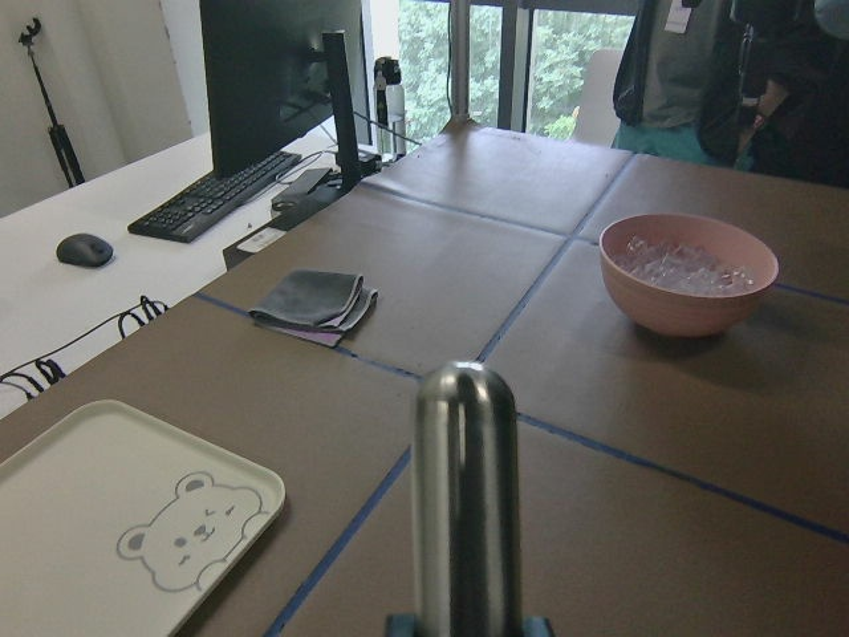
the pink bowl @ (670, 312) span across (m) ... 0.19
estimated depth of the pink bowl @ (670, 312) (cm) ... 68
